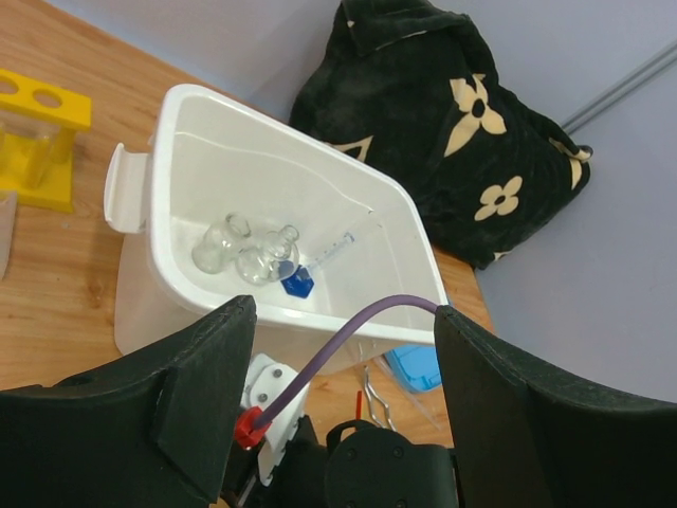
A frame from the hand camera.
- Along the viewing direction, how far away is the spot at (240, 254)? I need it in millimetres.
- approximately 512 mm
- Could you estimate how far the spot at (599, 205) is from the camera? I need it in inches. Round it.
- approximately 35 in
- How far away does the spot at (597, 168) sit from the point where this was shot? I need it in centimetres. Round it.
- approximately 90 cm
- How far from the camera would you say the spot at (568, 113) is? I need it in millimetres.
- approximately 943 mm
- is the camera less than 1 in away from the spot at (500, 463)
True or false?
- false
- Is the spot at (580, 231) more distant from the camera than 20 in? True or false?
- true
